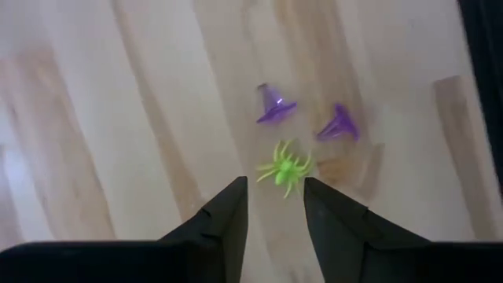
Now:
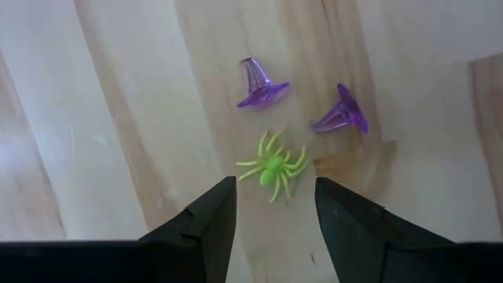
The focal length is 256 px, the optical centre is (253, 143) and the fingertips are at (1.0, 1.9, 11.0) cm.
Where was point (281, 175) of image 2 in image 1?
[292, 176]
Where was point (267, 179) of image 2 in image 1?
[281, 179]
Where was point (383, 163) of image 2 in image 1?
[373, 162]
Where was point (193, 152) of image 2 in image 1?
[221, 160]
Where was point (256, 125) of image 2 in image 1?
[271, 136]
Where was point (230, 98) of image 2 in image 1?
[250, 115]
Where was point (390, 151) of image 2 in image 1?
[378, 153]
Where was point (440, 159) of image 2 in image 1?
[418, 158]
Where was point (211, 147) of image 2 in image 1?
[235, 156]
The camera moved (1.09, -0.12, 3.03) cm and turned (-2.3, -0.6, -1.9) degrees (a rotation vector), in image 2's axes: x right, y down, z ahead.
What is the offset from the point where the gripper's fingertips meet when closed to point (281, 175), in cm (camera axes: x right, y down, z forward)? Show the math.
In image 1: (292, 176)
Lens distortion: small
With the camera's turn undone = (292, 176) rotated by (2.3, 0.6, 1.9) degrees = (294, 167)
Shift in x = 294 - 281 = 13 px
Pixels from centre = 294 - 253 = 41 px
Depth = (focal length × move right - pixels from centre × move ahead) / shift = (256 × 1.09 - 41 × 3.03) / 13 = (279.04 - 124.23) / 13 = 154.81 / 13 = 11.9 cm
Right of the camera = (x - centre x) × depth / focal length = (281 - 253) × 11.9 / 256 = 1.3 cm
Down from the camera = (y - centre y) × depth / focal length = (175 - 143) × 11.9 / 256 = 1.5 cm
From the fingertips = (right, down, depth) - fingertips = (1.3, 1.5, 11.9) - (1.0, 1.9, 11.0) = (0.3, -0.4, 0.9) cm
Would the fingertips close on that exact spot? maybe
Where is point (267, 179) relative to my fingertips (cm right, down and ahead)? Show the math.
In image 1: (281, 179)
Lens distortion: small
With the camera's turn undone = (281, 179) rotated by (2.3, 0.6, 1.9) degrees = (283, 170)
Shift in x = 283 - 267 = 16 px
Pixels from centre = 283 - 253 = 30 px
Depth = (focal length × move right - pixels from centre × move ahead) / shift = (256 × 1.09 - 30 × 3.03) / 16 = (279.04 - 90.9) / 16 = 188.14 / 16 = 11.8 cm
Right of the camera = (x - centre x) × depth / focal length = (267 - 253) × 11.8 / 256 = 0.6 cm
Down from the camera = (y - centre y) × depth / focal length = (179 - 143) × 11.8 / 256 = 1.7 cm
From the fingertips = (right, down, depth) - fingertips = (0.6, 1.7, 11.8) - (1.0, 1.9, 11.0) = (-0.4, -0.2, 0.8) cm
Would the fingertips close on that exact spot? maybe
